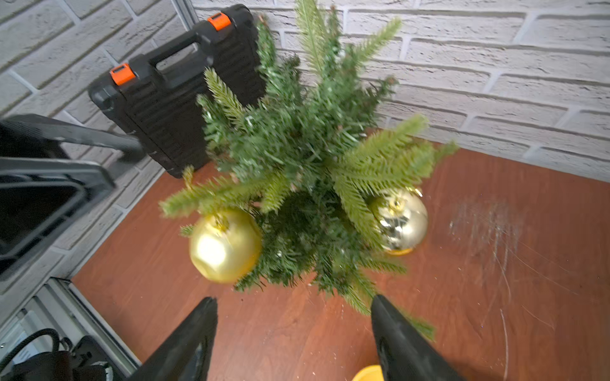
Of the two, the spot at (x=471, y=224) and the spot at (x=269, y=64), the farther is the spot at (x=471, y=224).
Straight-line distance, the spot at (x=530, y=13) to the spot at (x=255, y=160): 48.7 centimetres.
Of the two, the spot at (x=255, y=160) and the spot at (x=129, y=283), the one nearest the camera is the spot at (x=255, y=160).
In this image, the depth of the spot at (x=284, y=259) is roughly 19.8 centimetres.
